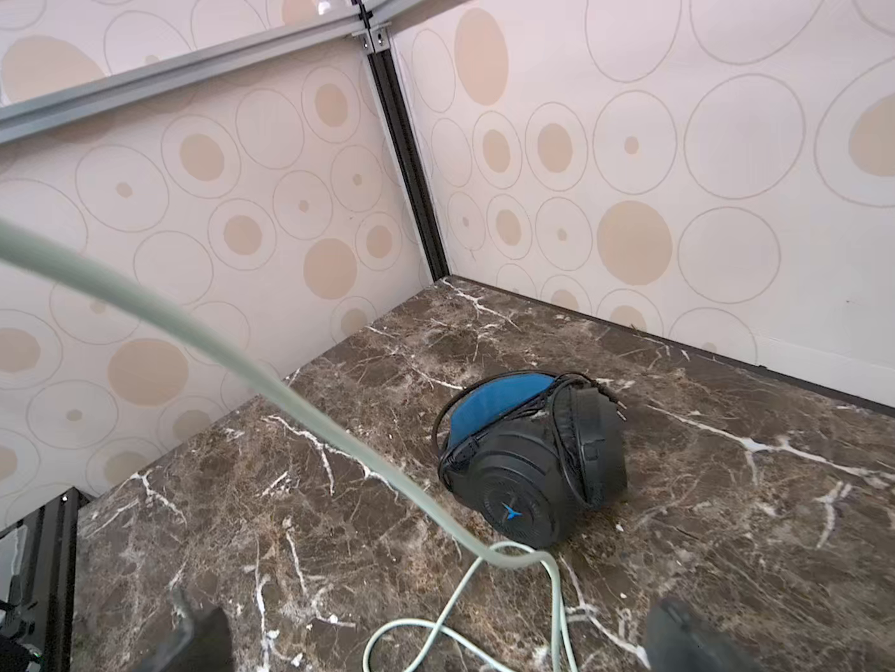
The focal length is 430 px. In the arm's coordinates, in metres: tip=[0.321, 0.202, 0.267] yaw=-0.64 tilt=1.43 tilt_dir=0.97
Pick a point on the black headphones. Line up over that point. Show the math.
Black headphones: pixel (530, 455)
Where the gripper would land: below the image
Gap right in the image ~ 0.034 m
Gap up in the image ~ 0.191 m
Image right, in the arm's axes = (cos(yaw), sin(yaw)) = (cos(-0.64), sin(-0.64)) = (0.802, -0.597)
Image up, in the arm's axes = (-sin(yaw), cos(yaw)) = (0.597, 0.802)
Move = gap right * image right + gap up * image up = 0.034 * (0.802, -0.597) + 0.191 * (0.597, 0.802) = (0.141, 0.133) m
Target = tip + move = (0.321, 0.202) + (0.141, 0.133) = (0.462, 0.335) m
Length of the move = sqrt(0.141**2 + 0.133**2) = 0.194 m
Already lined up (within 0.02 m)? 0.194 >= 0.02, so no
